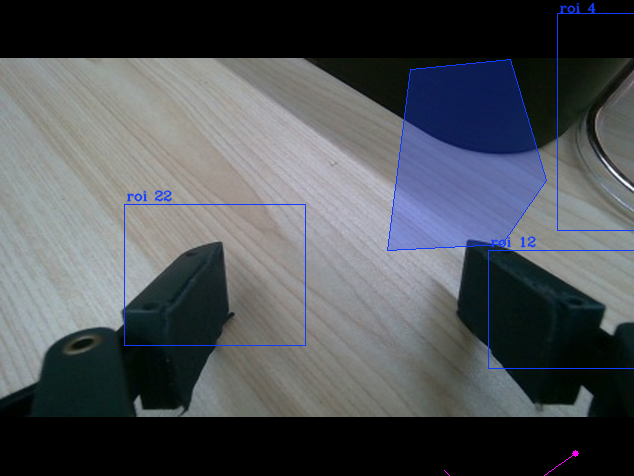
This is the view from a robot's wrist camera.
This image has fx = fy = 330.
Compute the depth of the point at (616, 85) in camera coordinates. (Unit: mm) Maybe 143 millimetres.
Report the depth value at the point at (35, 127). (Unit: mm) The camera is 145 millimetres from the point at (35, 127).
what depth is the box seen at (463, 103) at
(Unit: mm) Maybe 122 millimetres.
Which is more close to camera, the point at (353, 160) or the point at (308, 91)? The point at (353, 160) is nearer the lens.
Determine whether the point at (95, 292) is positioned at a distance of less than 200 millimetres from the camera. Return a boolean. true
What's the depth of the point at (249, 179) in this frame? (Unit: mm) Roughly 130 millimetres from the viewpoint.
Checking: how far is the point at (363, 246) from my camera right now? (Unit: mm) Around 115 millimetres.
